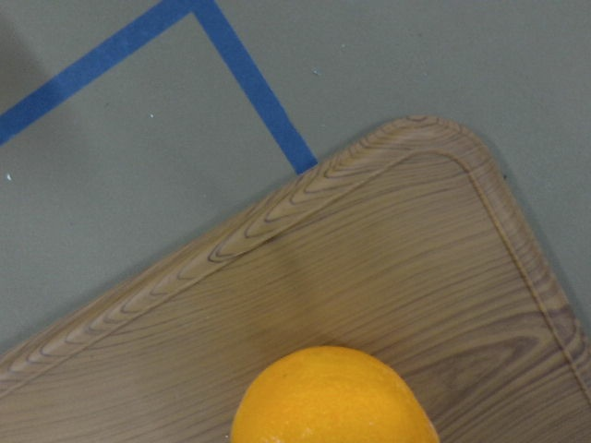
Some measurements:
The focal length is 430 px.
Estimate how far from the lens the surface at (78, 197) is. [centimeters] 18.2 cm
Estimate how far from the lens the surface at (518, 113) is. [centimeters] 17.8 cm
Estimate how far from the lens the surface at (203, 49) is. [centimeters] 17.5 cm
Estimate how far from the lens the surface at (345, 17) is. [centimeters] 17.4 cm
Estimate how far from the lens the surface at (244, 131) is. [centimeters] 17.9 cm
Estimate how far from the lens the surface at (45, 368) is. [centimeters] 17.6 cm
